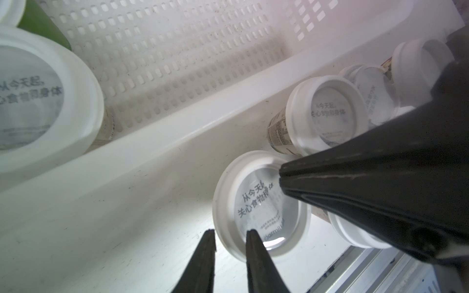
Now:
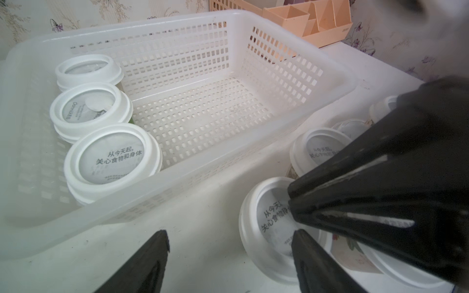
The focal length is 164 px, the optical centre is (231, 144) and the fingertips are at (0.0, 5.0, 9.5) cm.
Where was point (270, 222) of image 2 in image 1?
[248, 208]
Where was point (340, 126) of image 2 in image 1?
[355, 72]
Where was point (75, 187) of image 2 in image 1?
out of view
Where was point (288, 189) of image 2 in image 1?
[279, 171]
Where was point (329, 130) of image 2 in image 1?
[343, 82]
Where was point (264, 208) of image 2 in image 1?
[243, 190]
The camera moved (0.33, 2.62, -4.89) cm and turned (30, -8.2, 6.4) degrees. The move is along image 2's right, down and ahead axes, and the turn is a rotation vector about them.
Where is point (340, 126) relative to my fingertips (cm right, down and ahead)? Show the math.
In image 1: (355, 72)
Lens distortion: small
With the camera's turn undone = (355, 72) rotated by (-30, 8.2, -6.4) degrees = (375, 145)
Parallax in x = 375 - 340 = 35 px
Pixels from centre = 375 - 231 = 144 px
Depth = (focal length * move right - pixels from centre * move ahead) / parallax = (164 * 0.33 - 144 * (-4.89)) / 35 = (54.12 - (-704.16)) / 35 = 758.28 / 35 = 21.7 cm
Right of the camera: about 14.4 cm
Down from the camera: about -2.2 cm
From the fingertips = (right, down, depth) - fingertips = (14.4, -2.2, 21.7) - (0.0, 5.0, 9.5) = (14.4, -7.2, 12.2) cm
Between the fingers? no
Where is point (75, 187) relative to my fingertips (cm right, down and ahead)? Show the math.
In image 1: out of view, so can't triangulate
Depth: about 12.1 cm
Right of the camera: about -11.5 cm
Down from the camera: about 3.0 cm
From the fingertips = (right, down, depth) - fingertips = (-11.5, 3.0, 12.1) - (0.0, 5.0, 9.5) = (-11.5, -2.0, 2.6) cm
Between the fingers? no
